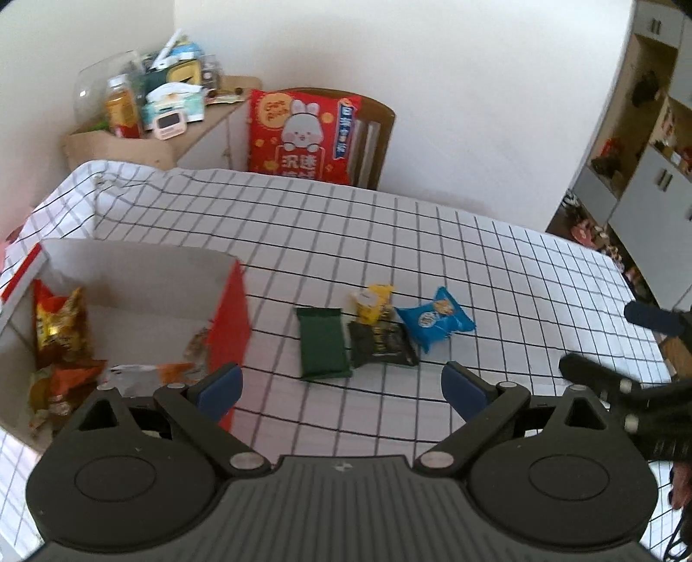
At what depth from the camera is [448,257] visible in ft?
1.531

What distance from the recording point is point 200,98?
0.637 meters

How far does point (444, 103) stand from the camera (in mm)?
932

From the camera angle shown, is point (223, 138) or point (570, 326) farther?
point (223, 138)

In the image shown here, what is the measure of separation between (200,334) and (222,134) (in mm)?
645

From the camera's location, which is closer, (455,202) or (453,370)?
(453,370)

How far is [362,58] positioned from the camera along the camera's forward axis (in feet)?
2.787

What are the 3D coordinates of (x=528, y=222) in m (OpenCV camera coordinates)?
(0.816, -0.290, 1.234)

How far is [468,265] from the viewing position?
462 mm

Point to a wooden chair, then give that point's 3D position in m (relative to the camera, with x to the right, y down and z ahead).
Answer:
(378, 129), at (0.118, -0.520, 0.963)

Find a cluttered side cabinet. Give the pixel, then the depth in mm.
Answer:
(151, 129), 614 mm

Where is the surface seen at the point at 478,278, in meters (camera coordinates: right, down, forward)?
(0.199, -0.016, 0.446)

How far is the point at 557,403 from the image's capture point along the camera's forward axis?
7.7 cm

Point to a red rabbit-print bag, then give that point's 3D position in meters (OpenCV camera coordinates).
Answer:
[302,134], at (-0.124, -0.479, 0.918)

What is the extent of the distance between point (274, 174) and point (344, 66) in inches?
17.14

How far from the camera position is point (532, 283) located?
45.4 centimetres

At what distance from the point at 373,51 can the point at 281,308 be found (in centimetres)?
92.1

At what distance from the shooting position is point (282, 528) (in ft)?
0.135

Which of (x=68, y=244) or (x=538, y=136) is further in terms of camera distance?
(x=538, y=136)

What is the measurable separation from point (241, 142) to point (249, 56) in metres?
0.337
